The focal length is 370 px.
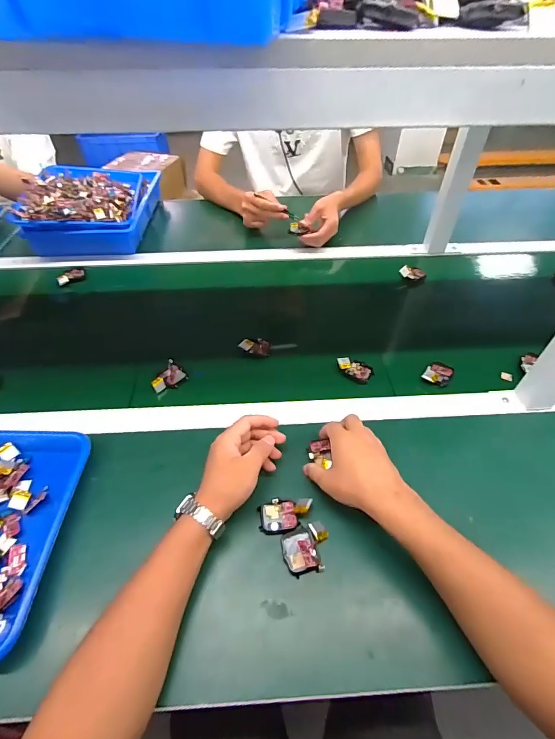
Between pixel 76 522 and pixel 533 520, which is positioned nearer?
pixel 76 522

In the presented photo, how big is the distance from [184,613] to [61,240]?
2.531 ft

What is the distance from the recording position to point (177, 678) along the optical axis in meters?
0.340

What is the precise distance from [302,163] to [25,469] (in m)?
0.954

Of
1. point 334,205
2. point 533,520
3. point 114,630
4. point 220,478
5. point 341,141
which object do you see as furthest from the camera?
point 341,141

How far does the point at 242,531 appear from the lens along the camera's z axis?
0.428 meters

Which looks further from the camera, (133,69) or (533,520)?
(533,520)

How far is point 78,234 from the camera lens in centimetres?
79.1

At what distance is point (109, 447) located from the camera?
49.7cm

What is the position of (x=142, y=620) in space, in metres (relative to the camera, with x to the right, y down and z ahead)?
(-0.124, 0.230, 0.339)

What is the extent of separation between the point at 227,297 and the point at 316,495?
518mm

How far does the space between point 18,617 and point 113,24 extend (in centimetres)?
49.4

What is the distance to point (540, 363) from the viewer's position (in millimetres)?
516

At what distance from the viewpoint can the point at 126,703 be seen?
30.5 centimetres

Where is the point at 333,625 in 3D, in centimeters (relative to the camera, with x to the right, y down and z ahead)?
(5.8, 26.9, 38.7)

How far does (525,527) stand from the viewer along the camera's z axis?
63.2 centimetres

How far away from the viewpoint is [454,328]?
116.5cm

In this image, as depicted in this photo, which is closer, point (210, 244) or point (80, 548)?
point (80, 548)

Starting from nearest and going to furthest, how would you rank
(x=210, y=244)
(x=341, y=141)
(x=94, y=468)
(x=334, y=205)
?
(x=94, y=468), (x=334, y=205), (x=341, y=141), (x=210, y=244)

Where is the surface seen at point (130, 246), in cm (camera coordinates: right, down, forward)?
(-32.1, -26.7, 80.3)

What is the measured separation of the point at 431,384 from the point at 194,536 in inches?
16.16

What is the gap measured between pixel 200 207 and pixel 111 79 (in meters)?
0.841

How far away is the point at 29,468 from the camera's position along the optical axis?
0.478 m
